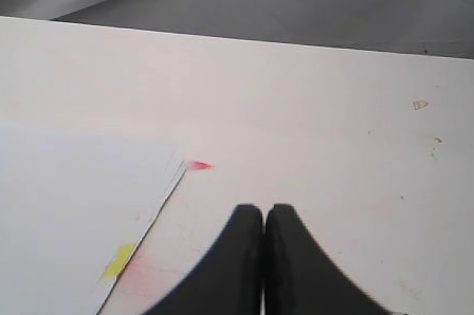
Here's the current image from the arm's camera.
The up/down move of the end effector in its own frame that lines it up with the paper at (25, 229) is 5.3 in down.
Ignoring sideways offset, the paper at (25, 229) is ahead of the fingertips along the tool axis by 9.2 in.
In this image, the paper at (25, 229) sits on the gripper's left.
